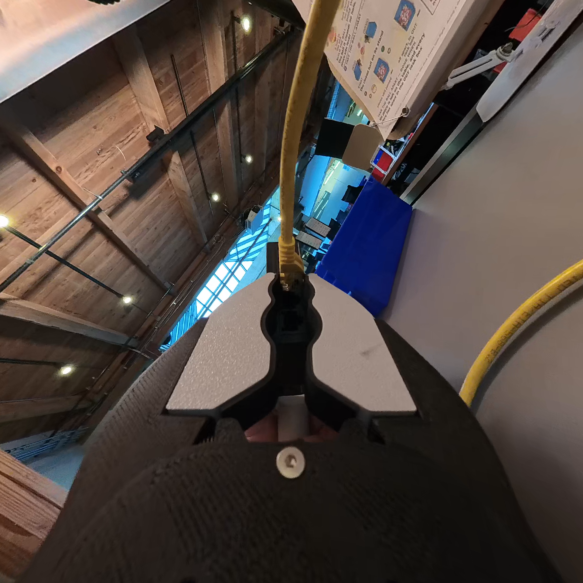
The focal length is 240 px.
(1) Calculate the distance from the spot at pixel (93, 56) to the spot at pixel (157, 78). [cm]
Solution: It's about 75.2 centimeters.
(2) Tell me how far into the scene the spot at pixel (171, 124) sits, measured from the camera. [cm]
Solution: Roughly 330.9 centimeters from the viewpoint.
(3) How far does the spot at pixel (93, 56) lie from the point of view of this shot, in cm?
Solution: It's roughly 217.8 centimeters from the lens.
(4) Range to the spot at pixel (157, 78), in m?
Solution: Somewhere near 2.802 meters.
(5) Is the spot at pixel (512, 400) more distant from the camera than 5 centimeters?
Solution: Yep
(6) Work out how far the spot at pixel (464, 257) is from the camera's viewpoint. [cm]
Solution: Maybe 20.9 centimeters.
